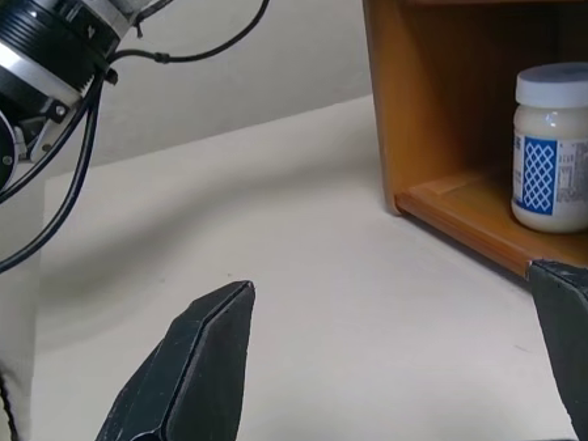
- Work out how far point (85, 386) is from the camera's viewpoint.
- 241 millimeters
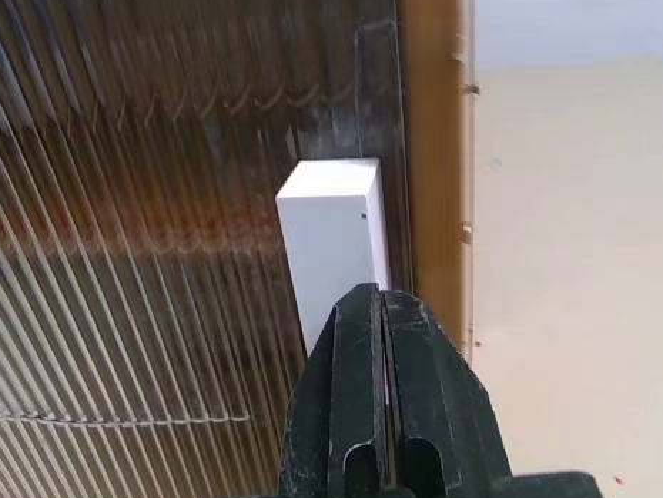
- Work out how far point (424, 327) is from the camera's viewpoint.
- 92 millimeters
